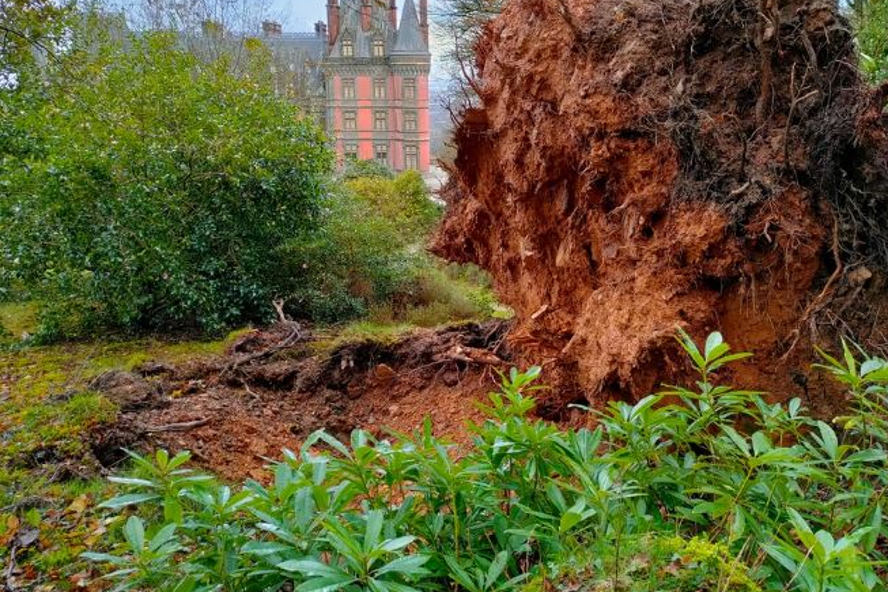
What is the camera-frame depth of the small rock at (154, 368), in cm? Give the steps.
Edges: (132, 368), (176, 368)
Actual size across the line of sight ≈ 37.9 cm
Size in the image = 176 - 132 = 44 px
Focal length ≈ 630 px
Distance = focal length · actual size / size in the image = 630 · 37.9 / 44 = 542.7 cm
